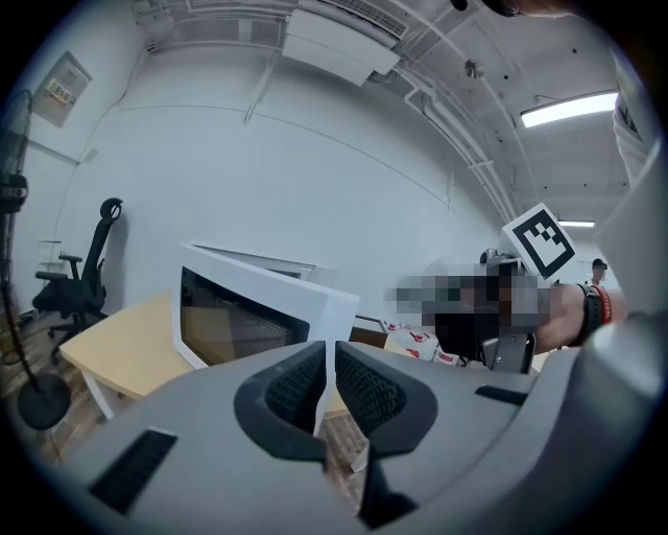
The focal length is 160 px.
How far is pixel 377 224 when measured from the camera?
161.8cm

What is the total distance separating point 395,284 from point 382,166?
1.369 m

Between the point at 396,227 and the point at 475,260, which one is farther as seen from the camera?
the point at 475,260

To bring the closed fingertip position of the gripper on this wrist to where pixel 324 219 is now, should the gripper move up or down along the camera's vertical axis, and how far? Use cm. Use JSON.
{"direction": "up", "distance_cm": 46.0}

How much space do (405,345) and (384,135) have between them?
241.7 cm

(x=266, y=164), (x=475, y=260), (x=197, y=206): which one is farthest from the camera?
(x=475, y=260)

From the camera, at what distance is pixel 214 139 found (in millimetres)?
962

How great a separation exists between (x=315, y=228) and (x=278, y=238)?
34.0 centimetres

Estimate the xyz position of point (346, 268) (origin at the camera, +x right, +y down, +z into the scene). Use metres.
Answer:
(0.102, 0.032, 1.524)

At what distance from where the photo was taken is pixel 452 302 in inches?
5.19

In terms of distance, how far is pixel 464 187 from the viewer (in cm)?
230.1

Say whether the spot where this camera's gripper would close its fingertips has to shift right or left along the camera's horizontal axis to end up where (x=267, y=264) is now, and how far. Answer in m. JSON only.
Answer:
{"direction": "left", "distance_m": 0.193}

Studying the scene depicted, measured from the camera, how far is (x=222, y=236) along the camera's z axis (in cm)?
110.7

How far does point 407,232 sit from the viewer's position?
1787 millimetres

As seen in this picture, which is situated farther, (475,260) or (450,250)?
(475,260)

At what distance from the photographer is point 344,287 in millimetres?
1539

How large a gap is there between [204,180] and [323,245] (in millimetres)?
1179

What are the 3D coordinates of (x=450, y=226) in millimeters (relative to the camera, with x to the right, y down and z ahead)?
(1802, -604, 2137)

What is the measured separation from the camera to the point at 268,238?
124.4 cm

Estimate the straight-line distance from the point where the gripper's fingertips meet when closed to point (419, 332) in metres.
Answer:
1.730

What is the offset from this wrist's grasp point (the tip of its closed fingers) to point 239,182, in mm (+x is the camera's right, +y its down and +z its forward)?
(-799, -734, 996)

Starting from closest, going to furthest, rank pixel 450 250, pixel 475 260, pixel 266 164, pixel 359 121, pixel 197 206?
pixel 197 206, pixel 266 164, pixel 359 121, pixel 450 250, pixel 475 260

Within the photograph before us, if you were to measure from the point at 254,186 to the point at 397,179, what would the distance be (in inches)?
60.79

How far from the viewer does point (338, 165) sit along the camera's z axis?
55.46 inches

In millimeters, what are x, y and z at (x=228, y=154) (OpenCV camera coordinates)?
(-914, -942, 1034)

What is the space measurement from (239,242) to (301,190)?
0.685 metres

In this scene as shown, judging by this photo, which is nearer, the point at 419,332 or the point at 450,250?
the point at 419,332
